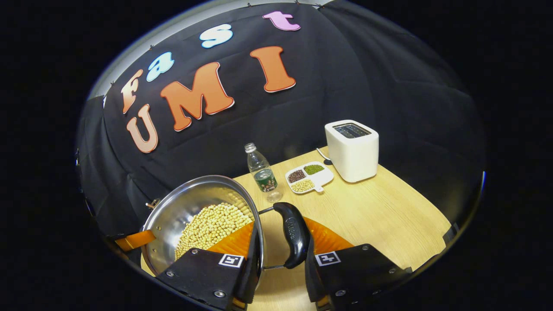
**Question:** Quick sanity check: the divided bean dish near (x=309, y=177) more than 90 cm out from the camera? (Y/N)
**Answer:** N.

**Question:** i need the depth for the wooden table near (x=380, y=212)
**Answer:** 24.9 cm.

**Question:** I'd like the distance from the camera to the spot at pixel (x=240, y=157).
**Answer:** 69.7 cm.

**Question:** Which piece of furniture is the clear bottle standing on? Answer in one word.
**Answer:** Table

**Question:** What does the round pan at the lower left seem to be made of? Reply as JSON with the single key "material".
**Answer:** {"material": "metal"}

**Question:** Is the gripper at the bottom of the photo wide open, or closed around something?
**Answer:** Closed around a black handle

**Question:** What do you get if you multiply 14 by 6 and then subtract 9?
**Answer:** Multiplying 14 by 6 and subtracting 9 gives 75.

